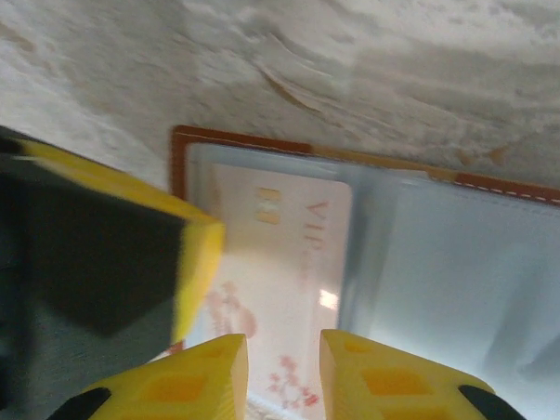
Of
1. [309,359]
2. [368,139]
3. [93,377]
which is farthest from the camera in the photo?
[309,359]

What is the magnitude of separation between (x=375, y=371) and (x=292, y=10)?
0.328ft

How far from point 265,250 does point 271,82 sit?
0.183 ft

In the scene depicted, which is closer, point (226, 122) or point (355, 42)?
point (355, 42)

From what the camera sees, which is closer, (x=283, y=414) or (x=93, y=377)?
(x=93, y=377)

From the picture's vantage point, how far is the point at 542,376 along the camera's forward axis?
0.102 m

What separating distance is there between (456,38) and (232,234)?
9.0cm

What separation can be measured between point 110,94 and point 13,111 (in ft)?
0.256

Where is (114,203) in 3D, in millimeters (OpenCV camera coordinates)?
(-35, -1, 78)

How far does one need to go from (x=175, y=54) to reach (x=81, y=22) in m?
0.052

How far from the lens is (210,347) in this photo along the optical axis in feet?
0.266

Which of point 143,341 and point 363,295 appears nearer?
point 143,341

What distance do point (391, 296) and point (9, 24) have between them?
209 millimetres

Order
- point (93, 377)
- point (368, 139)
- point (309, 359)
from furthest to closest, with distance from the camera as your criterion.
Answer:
point (309, 359)
point (368, 139)
point (93, 377)

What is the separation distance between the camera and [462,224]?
0.102m

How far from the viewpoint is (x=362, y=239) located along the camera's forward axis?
0.359 feet

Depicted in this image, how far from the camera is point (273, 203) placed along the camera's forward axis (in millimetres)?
120

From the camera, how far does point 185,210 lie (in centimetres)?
10.8

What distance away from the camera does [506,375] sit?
0.349ft

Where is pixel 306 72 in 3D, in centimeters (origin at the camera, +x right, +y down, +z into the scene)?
(0.8, -4.2, 11.1)

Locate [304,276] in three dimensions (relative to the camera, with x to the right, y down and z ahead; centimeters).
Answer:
(0.8, 2.2, 12.0)

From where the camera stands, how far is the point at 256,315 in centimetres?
13.4

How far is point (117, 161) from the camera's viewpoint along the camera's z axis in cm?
16.2
